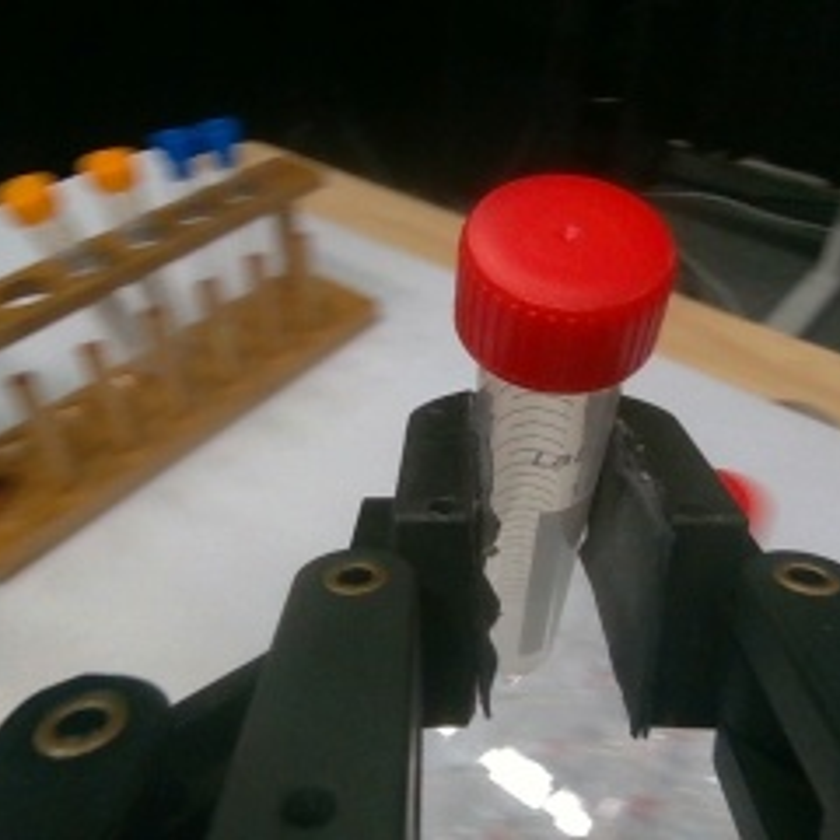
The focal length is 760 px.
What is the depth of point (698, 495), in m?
0.08
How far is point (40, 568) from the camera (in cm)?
31.5
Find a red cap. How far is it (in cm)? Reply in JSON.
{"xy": [568, 239], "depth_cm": 6.1}
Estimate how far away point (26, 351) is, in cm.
42.5
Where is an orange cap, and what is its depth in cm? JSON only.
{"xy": [22, 197], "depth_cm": 29.7}
